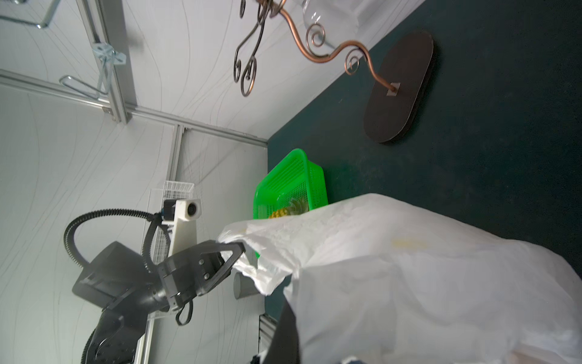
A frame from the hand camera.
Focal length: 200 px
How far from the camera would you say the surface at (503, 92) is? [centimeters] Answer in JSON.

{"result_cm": 30.8}

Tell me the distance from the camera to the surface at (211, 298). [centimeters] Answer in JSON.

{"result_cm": 79.1}

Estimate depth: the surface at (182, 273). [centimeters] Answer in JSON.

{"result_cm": 28.0}

